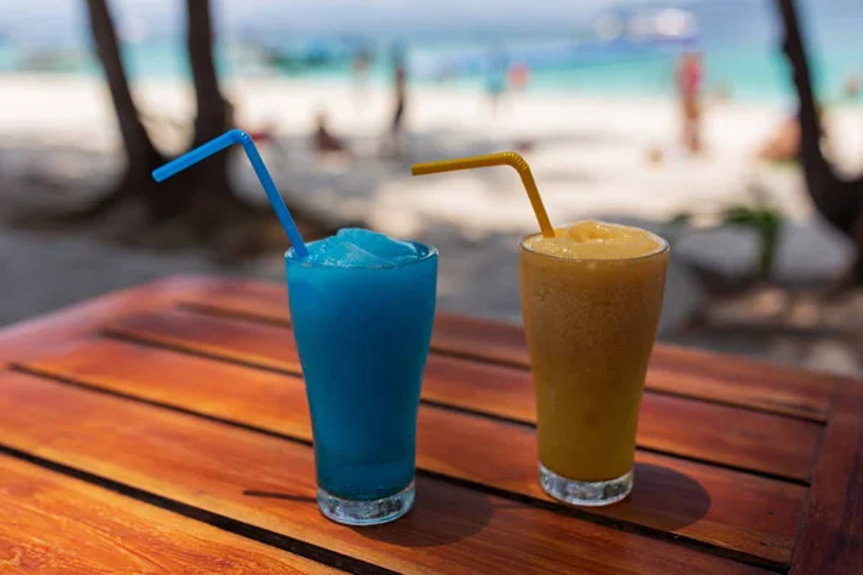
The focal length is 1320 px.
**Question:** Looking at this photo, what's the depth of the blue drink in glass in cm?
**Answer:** About 71.4 centimetres.

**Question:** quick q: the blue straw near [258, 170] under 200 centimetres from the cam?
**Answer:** Yes.

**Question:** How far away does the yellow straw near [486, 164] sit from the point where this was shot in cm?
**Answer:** About 69.0 centimetres.

